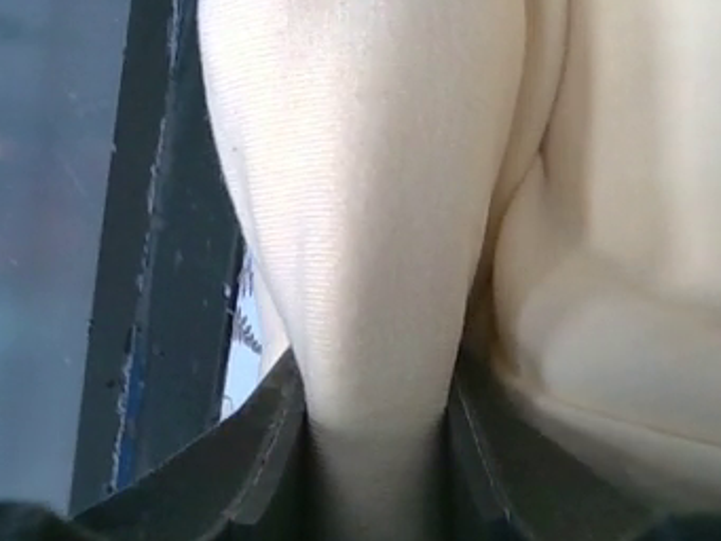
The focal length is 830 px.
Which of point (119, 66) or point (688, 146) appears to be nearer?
point (688, 146)

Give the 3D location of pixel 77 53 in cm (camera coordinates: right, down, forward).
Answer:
(-13.6, -10.4, 40.1)

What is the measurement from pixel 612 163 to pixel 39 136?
0.404 meters

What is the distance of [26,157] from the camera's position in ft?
1.586

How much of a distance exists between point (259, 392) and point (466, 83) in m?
0.051

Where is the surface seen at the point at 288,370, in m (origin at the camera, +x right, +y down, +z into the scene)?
(-0.011, 0.016, 0.130)

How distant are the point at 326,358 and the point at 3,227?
18.68 inches

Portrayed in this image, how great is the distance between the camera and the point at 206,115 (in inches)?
10.76

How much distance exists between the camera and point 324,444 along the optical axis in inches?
4.31

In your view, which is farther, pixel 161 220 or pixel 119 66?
pixel 119 66

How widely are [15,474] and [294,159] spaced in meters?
0.429

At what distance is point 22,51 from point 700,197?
48.2 centimetres

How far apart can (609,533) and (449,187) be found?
5.2 centimetres

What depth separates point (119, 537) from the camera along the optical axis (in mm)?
68

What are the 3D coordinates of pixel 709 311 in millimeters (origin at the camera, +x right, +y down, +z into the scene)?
(46, 5, 108)

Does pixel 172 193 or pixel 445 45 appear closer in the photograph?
pixel 445 45

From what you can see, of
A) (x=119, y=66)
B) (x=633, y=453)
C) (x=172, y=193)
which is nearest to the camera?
(x=633, y=453)

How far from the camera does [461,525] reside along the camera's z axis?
0.321 feet

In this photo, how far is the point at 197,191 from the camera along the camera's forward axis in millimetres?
278

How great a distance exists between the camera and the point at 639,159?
119mm

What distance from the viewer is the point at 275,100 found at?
0.368 ft

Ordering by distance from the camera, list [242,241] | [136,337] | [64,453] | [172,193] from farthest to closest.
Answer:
[64,453]
[136,337]
[172,193]
[242,241]

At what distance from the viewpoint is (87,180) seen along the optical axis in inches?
14.83
